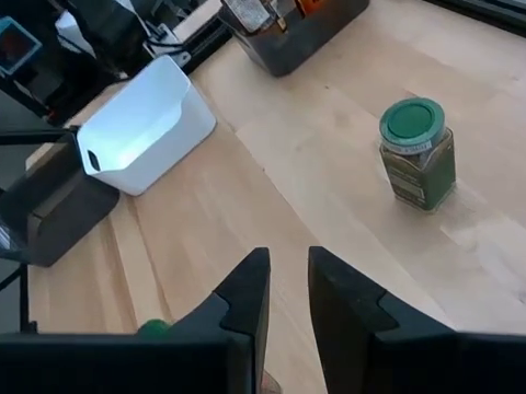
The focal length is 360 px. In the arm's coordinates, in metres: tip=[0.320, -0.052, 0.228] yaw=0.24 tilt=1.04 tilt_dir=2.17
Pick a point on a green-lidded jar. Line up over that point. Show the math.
Green-lidded jar: pixel (416, 135)
Going straight down, the gripper lands at: (417, 363)
Error right in the picture ≈ 0.048 m
Error up in the picture ≈ 0.132 m
Picture right, in the arm's axes = (cos(yaw), sin(yaw)) = (cos(0.24), sin(0.24)) = (0.971, 0.238)
Picture up, in the arm's axes = (-sin(yaw), cos(yaw)) = (-0.238, 0.971)
Move = error right * picture right + error up * picture up = 0.048 * (0.971, 0.238) + 0.132 * (-0.238, 0.971) = (0.015, 0.140) m
Target = tip + move = (0.320, -0.052) + (0.015, 0.140) = (0.335, 0.088) m
Distance to move = sqrt(0.015^2 + 0.140^2) = 0.141 m
Lined up before moving (within 0.02 m)? 0.141 >= 0.02, so no
